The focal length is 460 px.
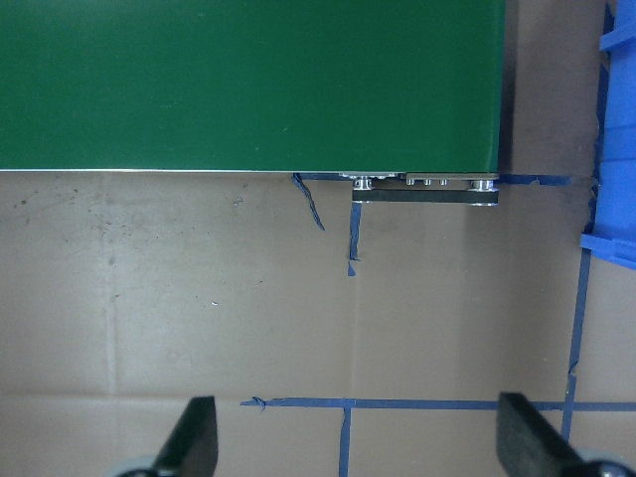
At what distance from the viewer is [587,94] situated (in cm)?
45.0

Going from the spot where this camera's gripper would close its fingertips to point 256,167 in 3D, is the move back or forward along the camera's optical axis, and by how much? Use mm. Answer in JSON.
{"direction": "forward", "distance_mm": 224}

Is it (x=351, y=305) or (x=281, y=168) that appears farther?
(x=351, y=305)

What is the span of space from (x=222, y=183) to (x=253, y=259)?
0.082 m

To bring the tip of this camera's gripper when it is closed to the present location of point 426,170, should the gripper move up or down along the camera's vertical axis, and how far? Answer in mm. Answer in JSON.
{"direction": "up", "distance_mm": 115}

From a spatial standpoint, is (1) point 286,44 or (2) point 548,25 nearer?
(1) point 286,44

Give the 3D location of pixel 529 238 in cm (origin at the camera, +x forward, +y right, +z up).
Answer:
(46.8, 21.2, 0.0)

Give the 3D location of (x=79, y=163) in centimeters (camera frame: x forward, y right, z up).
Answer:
(38.3, -20.0, 6.2)

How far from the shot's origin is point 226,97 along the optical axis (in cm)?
37.9

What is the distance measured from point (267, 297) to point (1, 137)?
0.271m

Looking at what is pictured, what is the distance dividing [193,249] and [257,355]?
0.128 meters

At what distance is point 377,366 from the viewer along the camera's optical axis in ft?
1.589

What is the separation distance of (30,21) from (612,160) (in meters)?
0.526

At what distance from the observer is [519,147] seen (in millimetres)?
456

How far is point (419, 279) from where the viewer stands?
47.2 cm

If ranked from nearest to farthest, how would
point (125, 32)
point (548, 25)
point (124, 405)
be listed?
point (125, 32)
point (548, 25)
point (124, 405)

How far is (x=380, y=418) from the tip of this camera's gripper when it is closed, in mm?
362

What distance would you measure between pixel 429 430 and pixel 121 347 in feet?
1.103

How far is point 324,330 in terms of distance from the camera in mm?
478

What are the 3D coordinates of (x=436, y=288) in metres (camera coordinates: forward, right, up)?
(0.474, 0.120, -0.051)

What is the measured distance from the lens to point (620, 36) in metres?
0.407

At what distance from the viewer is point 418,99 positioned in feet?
1.253

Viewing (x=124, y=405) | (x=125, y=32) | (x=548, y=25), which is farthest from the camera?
(x=124, y=405)

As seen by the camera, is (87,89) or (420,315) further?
(420,315)

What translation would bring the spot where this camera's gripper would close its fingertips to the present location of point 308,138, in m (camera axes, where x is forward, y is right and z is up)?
(0.223, -0.021, 0.141)

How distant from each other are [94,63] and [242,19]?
0.126m

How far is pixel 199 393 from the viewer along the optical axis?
486mm
